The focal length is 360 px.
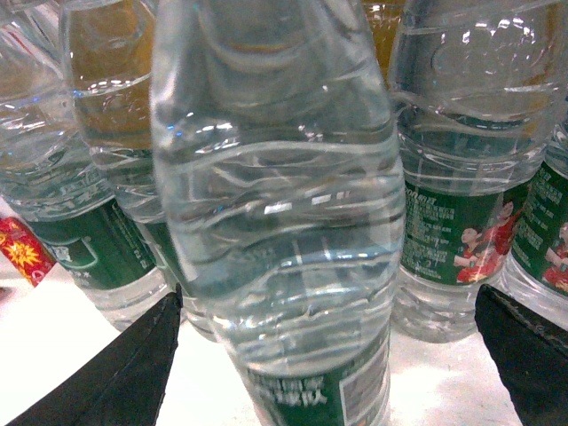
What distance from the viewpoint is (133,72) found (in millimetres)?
133

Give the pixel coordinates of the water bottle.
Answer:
(276, 222)

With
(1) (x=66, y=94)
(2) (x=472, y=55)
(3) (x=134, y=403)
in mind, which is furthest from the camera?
(1) (x=66, y=94)

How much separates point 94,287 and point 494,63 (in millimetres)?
219

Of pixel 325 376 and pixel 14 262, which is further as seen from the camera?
pixel 14 262

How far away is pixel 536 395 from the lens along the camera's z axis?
0.078m

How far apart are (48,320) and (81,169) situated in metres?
0.180

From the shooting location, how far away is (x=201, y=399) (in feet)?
0.691

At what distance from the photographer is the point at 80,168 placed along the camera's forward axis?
0.164 m

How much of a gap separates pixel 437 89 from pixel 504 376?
0.294 feet

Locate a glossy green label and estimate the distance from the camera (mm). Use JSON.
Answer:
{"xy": [319, 382], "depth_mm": 90}

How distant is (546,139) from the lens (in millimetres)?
129

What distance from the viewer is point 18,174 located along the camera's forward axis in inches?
6.27

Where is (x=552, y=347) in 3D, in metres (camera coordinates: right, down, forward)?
(0.054, 0.026, 0.073)

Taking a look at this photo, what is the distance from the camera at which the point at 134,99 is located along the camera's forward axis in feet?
0.446

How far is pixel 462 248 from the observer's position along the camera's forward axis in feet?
0.497

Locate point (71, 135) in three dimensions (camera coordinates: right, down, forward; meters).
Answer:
(-0.097, -0.039, 0.158)

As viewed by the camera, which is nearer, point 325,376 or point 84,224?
point 325,376
